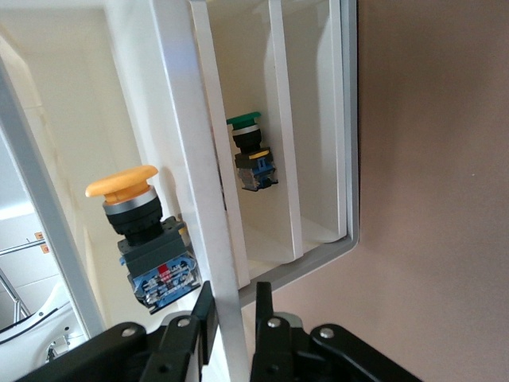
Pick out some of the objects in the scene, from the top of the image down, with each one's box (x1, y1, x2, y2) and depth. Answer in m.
- white cabinet: [0, 0, 358, 380], 0.241 m
- yellow push button switch: [85, 165, 158, 205], 0.188 m

